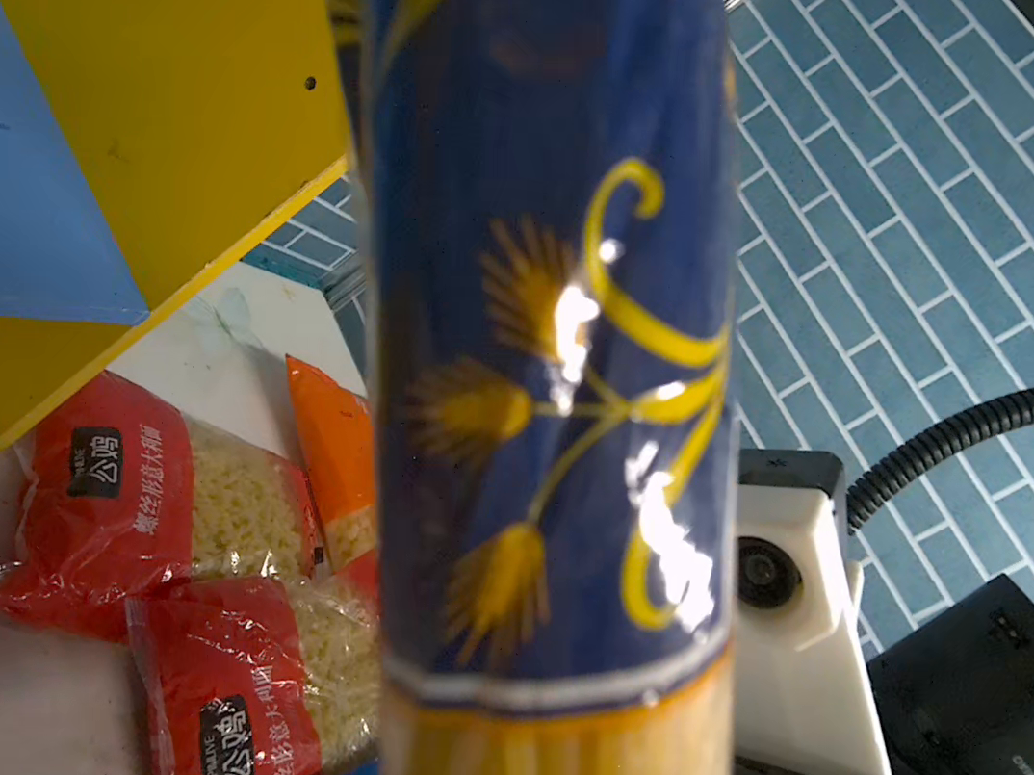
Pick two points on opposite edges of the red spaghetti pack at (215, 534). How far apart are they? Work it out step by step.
Physical size ~ 19.8 cm
Edges: (27, 487), (320, 561)
Size in the image = sqrt((320 - 27)**2 + (561 - 487)**2) = 302 px
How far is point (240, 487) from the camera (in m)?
0.461
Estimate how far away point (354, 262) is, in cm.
87.1
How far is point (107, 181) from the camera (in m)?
0.328
